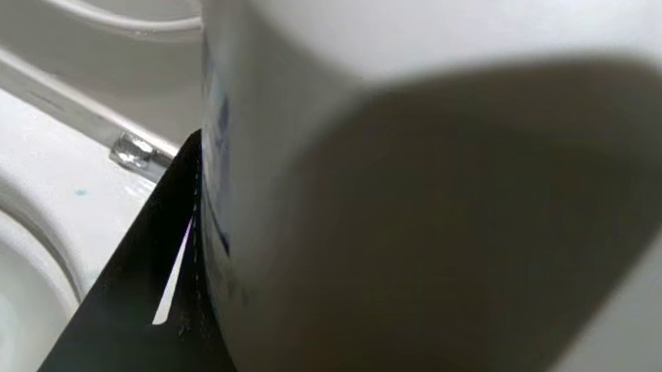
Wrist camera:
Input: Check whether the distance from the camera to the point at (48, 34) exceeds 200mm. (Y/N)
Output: Y.
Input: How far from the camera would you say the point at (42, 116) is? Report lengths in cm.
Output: Approx. 38.8cm.
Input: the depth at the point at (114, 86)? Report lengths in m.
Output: Approx. 0.345m.
